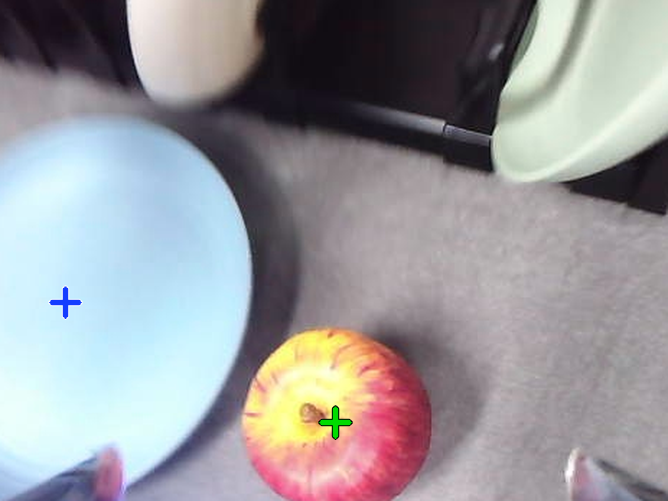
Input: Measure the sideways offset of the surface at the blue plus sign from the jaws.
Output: 14.8 centimeters left.
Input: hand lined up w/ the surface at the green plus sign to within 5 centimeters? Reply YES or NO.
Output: YES.
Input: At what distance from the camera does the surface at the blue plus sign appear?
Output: 34.2 centimeters.
